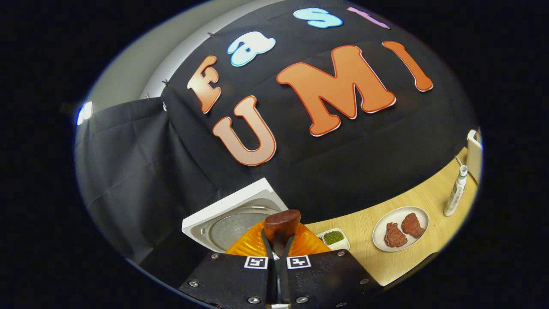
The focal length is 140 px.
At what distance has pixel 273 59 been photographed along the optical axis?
409mm

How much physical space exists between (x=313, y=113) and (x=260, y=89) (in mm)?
239

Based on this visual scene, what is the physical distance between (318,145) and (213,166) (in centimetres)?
59.5

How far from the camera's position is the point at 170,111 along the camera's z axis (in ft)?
2.239

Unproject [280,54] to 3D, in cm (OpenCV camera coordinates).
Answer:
(1.7, -45.6, 39.0)

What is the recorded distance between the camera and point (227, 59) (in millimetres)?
456

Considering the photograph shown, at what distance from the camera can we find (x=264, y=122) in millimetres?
539

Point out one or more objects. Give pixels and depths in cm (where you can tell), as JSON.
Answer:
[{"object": "table", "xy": [412, 257]}, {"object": "plate", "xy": [379, 231], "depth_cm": 27.3}, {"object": "bottle", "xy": [455, 191]}, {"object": "wooden spoon", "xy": [281, 225], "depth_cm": 9.7}]

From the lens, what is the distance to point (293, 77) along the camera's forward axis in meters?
0.411

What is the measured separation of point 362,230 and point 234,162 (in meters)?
0.696

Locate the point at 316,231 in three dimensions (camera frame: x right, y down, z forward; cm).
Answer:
(16.9, 35.1, 47.3)

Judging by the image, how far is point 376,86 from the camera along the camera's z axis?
30.8cm

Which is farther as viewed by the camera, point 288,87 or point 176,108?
point 176,108

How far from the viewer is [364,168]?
45.0 centimetres

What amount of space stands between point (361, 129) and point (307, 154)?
0.772ft

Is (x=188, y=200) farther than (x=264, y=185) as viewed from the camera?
Yes

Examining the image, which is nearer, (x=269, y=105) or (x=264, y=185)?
(x=264, y=185)

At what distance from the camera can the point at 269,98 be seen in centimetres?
48.9
